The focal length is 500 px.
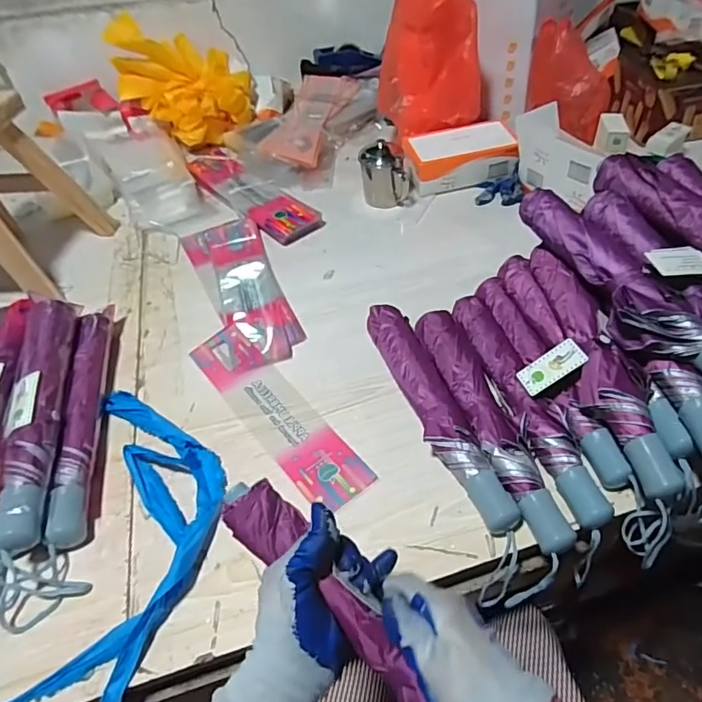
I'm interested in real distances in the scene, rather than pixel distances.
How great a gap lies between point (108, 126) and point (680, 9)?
4.010ft

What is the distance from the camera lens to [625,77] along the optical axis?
1.005 meters

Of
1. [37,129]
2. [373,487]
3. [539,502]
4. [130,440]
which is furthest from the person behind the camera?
[37,129]

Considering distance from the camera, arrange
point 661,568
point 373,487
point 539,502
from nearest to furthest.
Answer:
point 539,502 → point 373,487 → point 661,568

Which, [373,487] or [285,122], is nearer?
[373,487]

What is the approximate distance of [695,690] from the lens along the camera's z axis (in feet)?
2.943

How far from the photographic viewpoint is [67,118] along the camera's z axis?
111.6cm

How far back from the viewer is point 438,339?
617 mm

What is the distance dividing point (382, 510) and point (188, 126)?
2.913ft

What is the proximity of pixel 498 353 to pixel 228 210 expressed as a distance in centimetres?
59.0

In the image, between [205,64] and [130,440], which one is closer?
[130,440]

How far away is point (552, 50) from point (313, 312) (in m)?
0.641

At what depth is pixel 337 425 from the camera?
0.608 meters

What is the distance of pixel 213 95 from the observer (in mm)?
1061

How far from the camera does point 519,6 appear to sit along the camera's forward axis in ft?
2.883

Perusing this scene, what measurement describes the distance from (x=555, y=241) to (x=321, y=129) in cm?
64.3

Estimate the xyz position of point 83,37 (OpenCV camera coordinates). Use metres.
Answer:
(-0.505, -0.601, 1.099)

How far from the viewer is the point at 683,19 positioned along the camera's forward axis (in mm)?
1017

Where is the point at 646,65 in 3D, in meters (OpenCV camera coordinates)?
(0.583, -0.556, 0.951)

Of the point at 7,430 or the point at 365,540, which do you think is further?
the point at 7,430

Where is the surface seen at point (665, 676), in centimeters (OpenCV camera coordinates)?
(66.8, 69.4, 92.6)

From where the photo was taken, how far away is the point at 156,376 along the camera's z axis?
0.705 meters

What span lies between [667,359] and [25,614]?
685 mm
